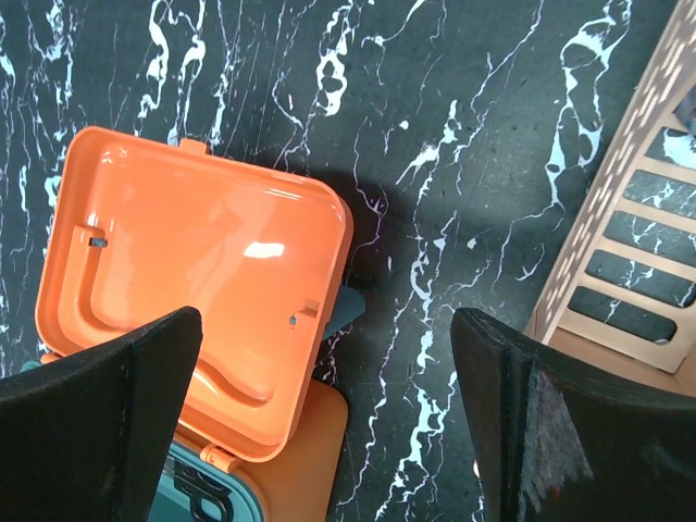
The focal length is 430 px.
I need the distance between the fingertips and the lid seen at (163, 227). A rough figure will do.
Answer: About 0.19 m.
